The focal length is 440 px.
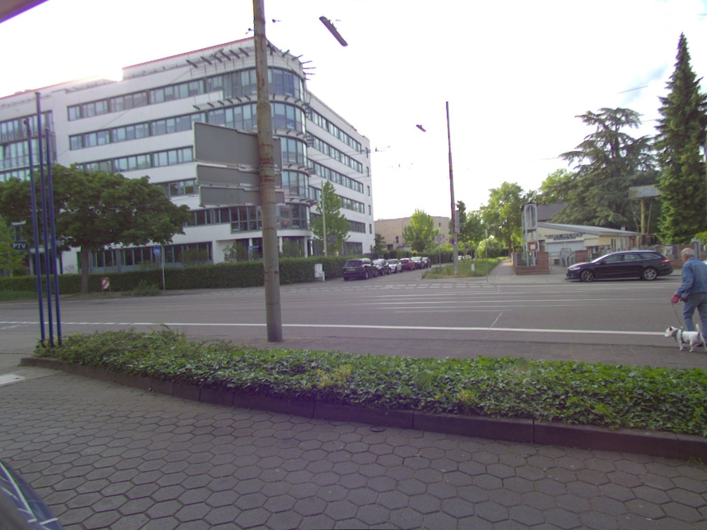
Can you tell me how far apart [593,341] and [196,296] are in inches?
992

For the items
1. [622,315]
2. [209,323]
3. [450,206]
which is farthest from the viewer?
[450,206]

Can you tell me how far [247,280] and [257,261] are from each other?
6784 mm

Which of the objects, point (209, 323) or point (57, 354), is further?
point (209, 323)

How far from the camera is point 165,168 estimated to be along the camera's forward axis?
4461 cm

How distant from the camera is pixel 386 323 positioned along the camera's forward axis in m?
11.8

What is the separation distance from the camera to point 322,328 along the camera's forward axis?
1162 cm

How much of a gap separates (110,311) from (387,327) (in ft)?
51.3

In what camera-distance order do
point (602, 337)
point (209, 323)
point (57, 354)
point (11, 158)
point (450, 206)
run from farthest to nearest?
1. point (11, 158)
2. point (450, 206)
3. point (209, 323)
4. point (602, 337)
5. point (57, 354)

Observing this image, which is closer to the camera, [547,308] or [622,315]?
[622,315]

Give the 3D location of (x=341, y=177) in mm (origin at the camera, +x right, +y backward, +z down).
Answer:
(-1648, -61434, -11868)

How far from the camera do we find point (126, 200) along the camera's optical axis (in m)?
30.6

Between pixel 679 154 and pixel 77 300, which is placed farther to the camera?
pixel 679 154

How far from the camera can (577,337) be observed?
8.82 metres

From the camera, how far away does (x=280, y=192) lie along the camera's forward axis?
984 cm

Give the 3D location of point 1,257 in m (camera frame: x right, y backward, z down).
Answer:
(-33.91, -43.19, -0.74)

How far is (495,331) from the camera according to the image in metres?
9.87

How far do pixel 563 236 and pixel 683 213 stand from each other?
9825mm

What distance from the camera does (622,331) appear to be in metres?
8.96

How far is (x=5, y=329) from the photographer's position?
53.7 feet

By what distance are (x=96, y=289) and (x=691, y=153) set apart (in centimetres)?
5126

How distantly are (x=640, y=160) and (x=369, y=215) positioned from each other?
1854 inches

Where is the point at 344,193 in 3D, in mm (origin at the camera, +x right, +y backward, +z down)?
(-1254, -62225, -9795)
